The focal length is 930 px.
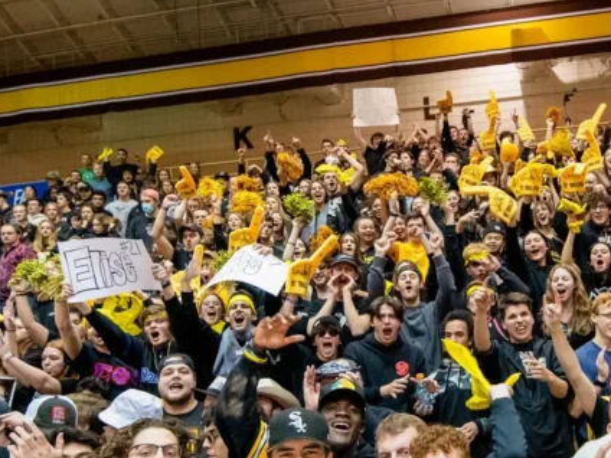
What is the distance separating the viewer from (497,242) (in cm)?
768

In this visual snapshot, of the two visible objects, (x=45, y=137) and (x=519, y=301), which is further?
(x=45, y=137)

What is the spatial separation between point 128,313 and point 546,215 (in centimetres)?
381

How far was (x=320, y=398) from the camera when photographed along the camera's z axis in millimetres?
4535

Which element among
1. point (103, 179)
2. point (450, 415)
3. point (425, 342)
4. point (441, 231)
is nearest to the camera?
point (450, 415)

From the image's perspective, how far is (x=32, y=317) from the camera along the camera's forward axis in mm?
6830

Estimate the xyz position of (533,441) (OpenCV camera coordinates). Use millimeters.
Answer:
(1197, 1116, 4827)

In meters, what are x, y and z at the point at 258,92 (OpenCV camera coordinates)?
(-0.94, -2.76, 19.08)

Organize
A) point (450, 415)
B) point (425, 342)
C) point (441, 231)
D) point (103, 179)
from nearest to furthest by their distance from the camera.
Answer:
point (450, 415) < point (425, 342) < point (441, 231) < point (103, 179)

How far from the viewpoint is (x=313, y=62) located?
1862cm

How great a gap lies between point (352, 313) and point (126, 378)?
5.15ft

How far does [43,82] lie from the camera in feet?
67.0

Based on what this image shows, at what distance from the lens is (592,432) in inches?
184

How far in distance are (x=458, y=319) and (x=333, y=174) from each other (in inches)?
222

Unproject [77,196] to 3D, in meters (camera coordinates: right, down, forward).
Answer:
(-3.34, -0.48, 14.03)

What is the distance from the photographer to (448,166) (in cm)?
1116

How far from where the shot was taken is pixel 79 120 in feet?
69.5

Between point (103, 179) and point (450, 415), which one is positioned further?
point (103, 179)

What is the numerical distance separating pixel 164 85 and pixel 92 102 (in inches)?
63.6

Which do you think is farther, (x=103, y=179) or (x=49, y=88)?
(x=49, y=88)

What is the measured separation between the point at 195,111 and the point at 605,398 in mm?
16872

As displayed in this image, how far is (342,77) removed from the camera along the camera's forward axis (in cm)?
1853

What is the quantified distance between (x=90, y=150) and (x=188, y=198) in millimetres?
11759
